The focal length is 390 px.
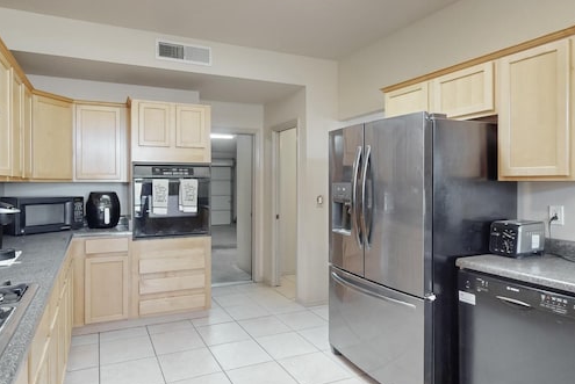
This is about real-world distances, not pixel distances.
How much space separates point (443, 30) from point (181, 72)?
7.62 feet

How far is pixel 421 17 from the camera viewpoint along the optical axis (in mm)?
3216

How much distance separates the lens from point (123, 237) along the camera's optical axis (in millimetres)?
3529

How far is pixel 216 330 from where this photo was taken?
3.57 metres

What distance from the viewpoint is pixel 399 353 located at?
7.86ft

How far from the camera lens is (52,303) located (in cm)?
188

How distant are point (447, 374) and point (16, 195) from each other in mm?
3899

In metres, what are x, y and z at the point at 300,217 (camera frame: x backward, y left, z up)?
(-4.28, -0.14, -0.28)

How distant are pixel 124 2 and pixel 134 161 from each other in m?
1.37

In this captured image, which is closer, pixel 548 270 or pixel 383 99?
pixel 548 270

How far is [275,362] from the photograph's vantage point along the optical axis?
293cm

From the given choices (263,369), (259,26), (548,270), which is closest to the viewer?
(548,270)

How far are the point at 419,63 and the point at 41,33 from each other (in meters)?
3.14

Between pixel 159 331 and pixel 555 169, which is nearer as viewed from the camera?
pixel 555 169

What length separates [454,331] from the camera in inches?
92.1

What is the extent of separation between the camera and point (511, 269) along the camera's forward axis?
2.01m

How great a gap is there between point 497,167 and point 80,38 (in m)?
3.35

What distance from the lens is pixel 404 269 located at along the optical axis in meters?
2.36

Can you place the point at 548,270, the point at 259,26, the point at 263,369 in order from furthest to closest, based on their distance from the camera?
the point at 259,26
the point at 263,369
the point at 548,270

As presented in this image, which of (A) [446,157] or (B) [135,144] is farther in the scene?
(B) [135,144]

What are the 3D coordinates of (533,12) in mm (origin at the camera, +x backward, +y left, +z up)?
(-2445, -1541, 1129)

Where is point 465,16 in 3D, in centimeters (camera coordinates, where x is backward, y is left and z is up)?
(-288, -131, 130)

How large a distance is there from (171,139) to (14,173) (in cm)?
139
